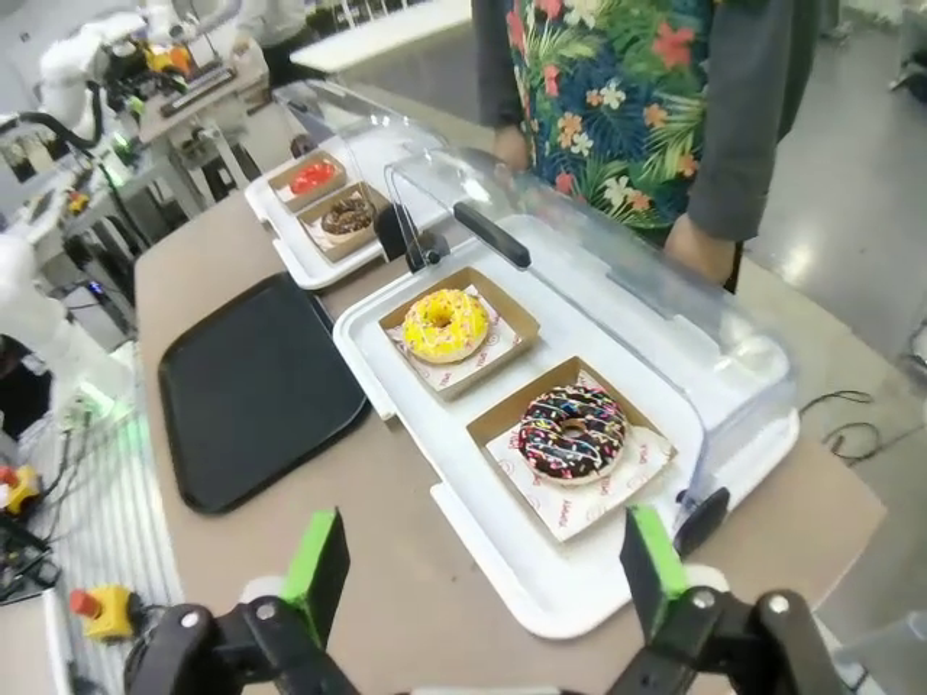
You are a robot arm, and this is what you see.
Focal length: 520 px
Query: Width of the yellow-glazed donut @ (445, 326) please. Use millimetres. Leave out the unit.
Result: 93
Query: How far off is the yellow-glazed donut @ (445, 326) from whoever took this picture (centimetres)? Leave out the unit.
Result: 58.2
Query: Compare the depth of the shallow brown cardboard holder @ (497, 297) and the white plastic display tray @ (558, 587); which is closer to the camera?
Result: white plastic display tray
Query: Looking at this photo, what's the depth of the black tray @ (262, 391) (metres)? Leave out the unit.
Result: 0.615
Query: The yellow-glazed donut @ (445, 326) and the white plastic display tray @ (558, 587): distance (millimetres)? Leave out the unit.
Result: 310
